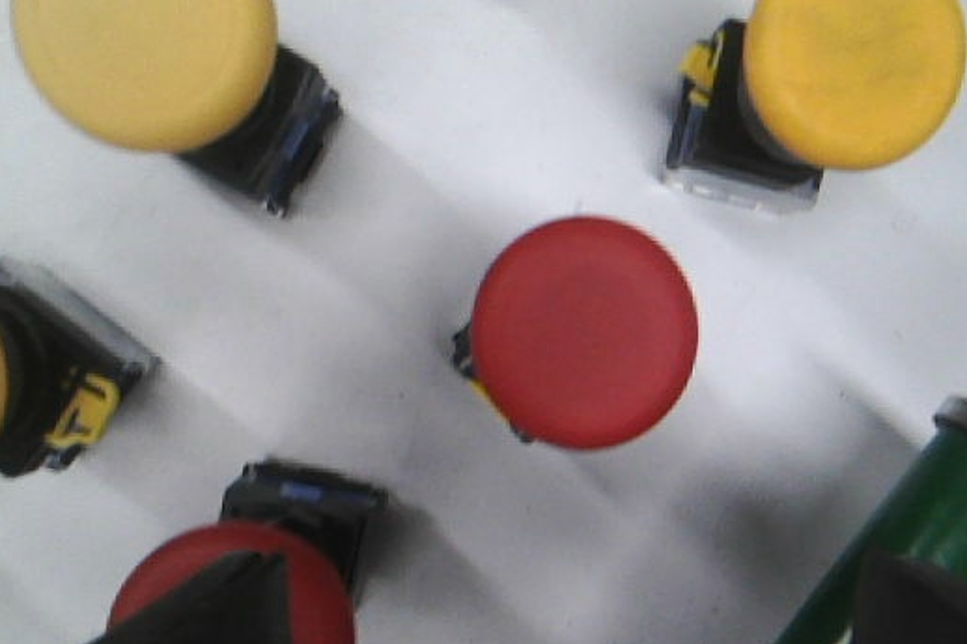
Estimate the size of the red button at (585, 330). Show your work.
Actual size ≈ 3.8 cm
Opposite edges: (585, 217), (585, 447)
Size in pixels = 447 - 217 = 230 px
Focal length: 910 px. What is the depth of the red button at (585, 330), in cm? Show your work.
Distance = focal length * actual size / size in pixels = 910 * 3.8 / 230 = 15.0 cm
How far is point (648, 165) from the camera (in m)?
0.23
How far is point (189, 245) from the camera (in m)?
0.21
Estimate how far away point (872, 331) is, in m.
0.24
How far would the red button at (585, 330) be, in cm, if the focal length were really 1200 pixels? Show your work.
Distance = focal length * actual size / size in pixels = 1200 * 3.8 / 230 = 19.8 cm
